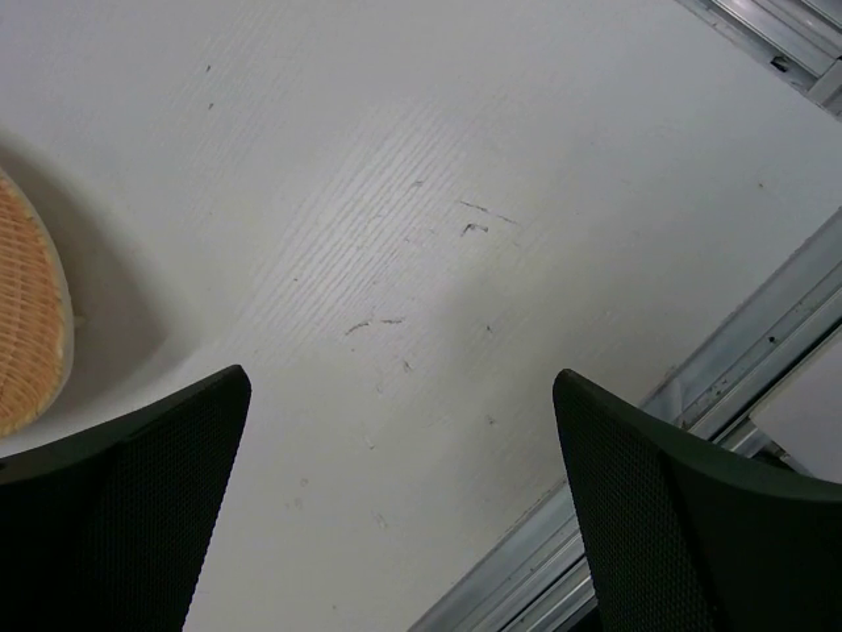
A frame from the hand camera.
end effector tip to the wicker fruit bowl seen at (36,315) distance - 26.4 cm.
